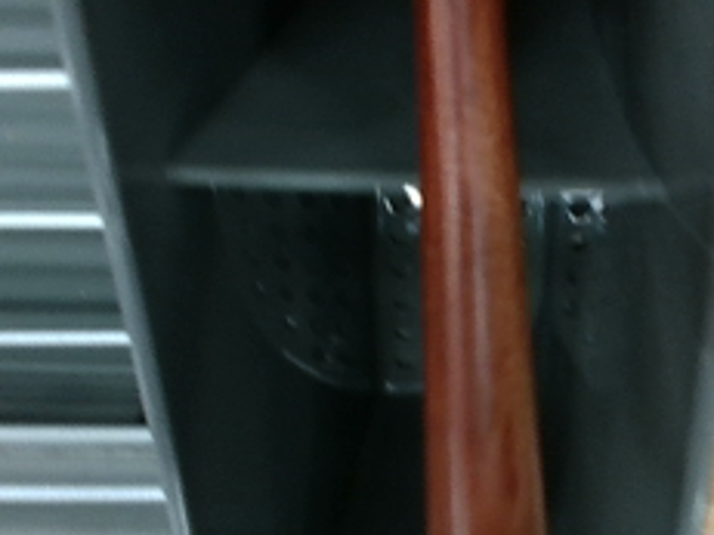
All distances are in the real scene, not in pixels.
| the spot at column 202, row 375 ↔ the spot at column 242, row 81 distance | 3.5 cm. |
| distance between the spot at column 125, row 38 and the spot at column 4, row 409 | 17.8 cm. |
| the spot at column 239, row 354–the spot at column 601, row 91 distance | 5.5 cm. |
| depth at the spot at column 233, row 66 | 11.2 cm. |
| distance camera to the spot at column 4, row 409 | 24.1 cm. |
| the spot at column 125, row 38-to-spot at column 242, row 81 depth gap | 2.8 cm. |
